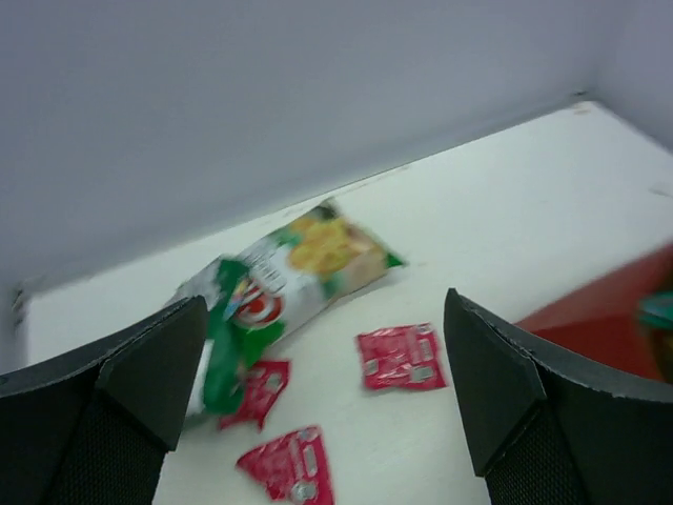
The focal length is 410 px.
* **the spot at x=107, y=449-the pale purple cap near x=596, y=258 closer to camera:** not found
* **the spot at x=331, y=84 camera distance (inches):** 24
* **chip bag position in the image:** x=284, y=276
